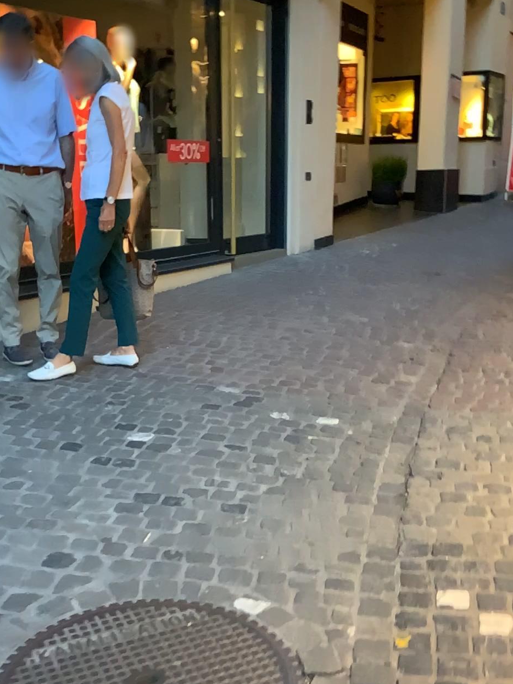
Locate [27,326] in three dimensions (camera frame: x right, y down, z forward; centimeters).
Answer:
(-125, -8, 474)

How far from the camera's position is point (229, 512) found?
296 cm

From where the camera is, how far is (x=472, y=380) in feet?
14.5

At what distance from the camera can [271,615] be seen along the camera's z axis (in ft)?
7.69

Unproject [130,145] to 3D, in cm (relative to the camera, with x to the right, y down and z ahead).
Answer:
(-65, -102, 457)

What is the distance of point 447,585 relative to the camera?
247 cm

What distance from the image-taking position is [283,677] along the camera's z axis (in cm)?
208

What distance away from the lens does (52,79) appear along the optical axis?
4662 millimetres

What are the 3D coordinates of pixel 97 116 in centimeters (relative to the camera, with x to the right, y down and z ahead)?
(-81, -114, 447)

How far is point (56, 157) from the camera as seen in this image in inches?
184

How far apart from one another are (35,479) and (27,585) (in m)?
0.75

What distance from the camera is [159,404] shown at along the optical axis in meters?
4.03

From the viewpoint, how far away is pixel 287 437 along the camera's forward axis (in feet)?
12.0

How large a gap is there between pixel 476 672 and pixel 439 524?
82 centimetres

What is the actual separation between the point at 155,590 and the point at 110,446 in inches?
44.3
